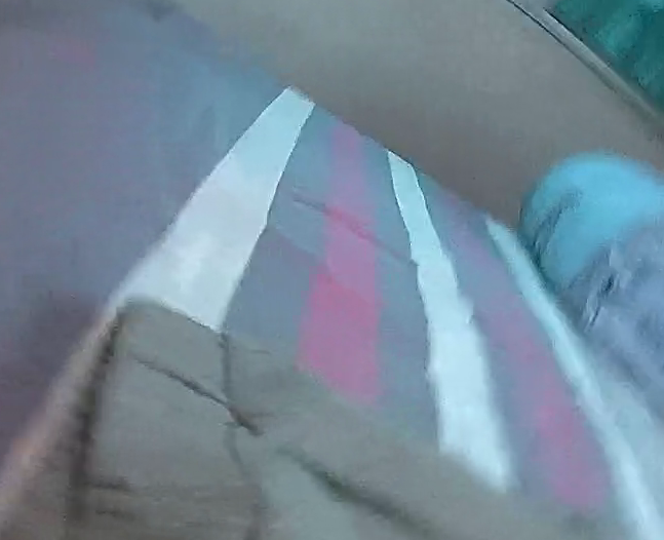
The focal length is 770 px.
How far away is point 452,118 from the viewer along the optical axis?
178.5 cm

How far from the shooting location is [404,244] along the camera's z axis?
843mm

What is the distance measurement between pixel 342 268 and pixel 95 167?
0.741ft

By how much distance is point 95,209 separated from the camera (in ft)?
1.486

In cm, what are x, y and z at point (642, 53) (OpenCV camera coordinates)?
(78.4, -58.7, 180.1)

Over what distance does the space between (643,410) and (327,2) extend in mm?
1168

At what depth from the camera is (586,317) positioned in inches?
40.23

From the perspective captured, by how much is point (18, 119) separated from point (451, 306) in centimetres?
43.7

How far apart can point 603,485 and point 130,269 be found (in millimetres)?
421

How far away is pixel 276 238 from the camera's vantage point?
1.986 ft

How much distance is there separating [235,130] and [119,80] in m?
0.148

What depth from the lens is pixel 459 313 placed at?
0.738 meters

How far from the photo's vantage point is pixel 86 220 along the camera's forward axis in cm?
43.4

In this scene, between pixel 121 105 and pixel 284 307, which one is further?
pixel 121 105

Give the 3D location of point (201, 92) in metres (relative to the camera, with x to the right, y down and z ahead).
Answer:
(-0.154, -0.219, 0.904)

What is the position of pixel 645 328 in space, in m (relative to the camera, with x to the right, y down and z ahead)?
(0.446, 0.067, 1.027)

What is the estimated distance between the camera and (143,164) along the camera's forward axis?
572mm

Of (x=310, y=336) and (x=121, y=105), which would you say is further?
(x=121, y=105)

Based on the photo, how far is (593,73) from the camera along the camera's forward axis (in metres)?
1.771

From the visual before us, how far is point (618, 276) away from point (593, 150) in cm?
91.6
